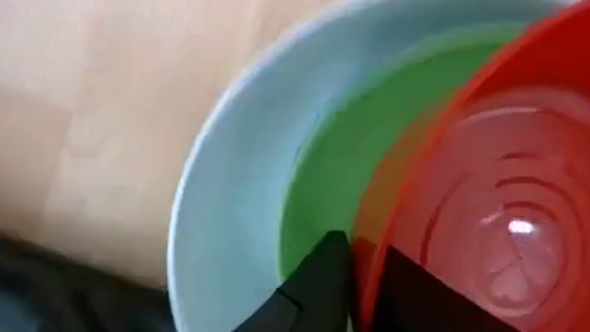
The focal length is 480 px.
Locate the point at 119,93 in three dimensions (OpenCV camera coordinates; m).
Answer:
(-0.066, -0.027, 0.179)

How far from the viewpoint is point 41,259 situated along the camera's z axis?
0.187 m

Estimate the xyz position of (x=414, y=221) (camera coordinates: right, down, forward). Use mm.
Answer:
(29, 14, 116)

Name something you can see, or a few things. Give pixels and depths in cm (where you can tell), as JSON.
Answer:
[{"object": "green bowl", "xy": [338, 150]}, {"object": "red bowl", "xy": [536, 196], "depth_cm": 12.0}, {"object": "white bowl", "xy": [215, 179], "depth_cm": 14.9}]

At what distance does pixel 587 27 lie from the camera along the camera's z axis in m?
0.094

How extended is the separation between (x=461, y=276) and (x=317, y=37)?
0.243ft

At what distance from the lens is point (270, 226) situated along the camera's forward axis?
0.572 feet

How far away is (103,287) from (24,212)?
0.044m

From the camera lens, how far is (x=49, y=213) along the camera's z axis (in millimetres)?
191

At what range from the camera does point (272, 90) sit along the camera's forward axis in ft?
0.466

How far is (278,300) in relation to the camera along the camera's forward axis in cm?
7.1

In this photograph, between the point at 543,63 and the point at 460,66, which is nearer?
the point at 543,63

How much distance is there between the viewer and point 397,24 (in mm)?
129

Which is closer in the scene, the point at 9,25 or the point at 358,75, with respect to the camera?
the point at 358,75

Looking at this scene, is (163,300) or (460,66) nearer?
(460,66)

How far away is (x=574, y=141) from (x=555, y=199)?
1.5 centimetres

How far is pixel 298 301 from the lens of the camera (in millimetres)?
70
